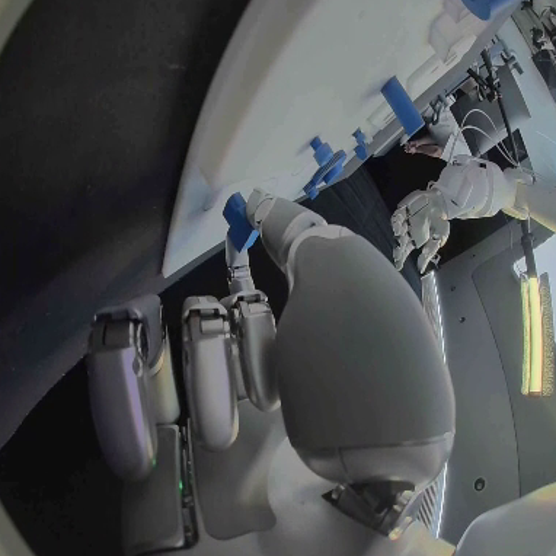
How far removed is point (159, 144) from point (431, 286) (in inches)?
130.94

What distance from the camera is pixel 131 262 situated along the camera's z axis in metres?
0.12

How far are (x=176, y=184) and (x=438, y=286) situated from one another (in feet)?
10.80

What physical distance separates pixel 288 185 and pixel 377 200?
8.179 feet

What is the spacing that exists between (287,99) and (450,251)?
11.938ft

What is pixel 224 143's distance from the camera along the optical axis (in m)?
0.07

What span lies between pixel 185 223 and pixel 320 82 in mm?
105

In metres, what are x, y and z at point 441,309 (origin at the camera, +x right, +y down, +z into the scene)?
(2.103, 0.327, 1.983)

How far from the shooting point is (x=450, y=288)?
6.737 feet

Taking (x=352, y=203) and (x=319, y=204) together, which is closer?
(x=319, y=204)

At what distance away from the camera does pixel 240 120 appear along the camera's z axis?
6.2 centimetres

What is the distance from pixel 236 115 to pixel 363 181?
2447 millimetres

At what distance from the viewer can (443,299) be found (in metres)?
2.07

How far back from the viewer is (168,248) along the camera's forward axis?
136 mm

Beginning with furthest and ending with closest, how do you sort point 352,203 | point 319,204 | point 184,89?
point 352,203 → point 319,204 → point 184,89

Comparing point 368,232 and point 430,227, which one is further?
point 368,232

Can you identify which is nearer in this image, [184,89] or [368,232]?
[184,89]

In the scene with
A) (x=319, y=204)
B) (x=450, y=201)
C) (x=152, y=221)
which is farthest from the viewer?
(x=319, y=204)

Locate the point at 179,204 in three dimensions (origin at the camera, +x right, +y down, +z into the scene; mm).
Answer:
(-55, -33, 100)

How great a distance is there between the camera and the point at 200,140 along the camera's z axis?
0.236 ft

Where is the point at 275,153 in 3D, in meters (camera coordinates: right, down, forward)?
(-0.002, -0.058, 0.105)

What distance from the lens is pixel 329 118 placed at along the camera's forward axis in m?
0.11

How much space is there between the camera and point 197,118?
2.77 inches
